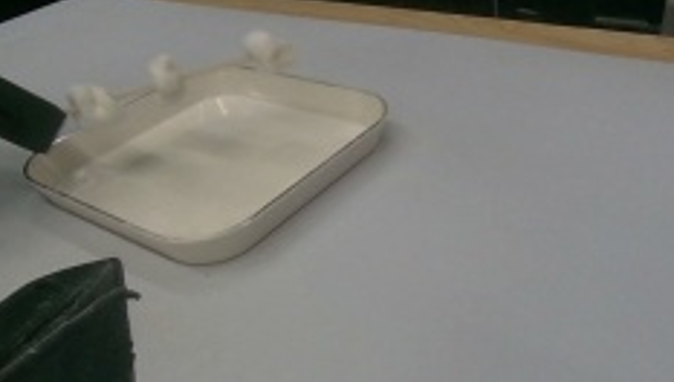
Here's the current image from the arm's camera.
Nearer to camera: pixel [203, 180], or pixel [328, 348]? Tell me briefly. It looks like pixel [328, 348] is nearer.
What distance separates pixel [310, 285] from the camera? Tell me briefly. Depth: 25.2 cm.
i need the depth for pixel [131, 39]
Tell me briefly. About 54.8 cm from the camera.
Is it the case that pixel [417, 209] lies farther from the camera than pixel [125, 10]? No
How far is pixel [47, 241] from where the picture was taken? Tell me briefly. 30.3 cm or so.
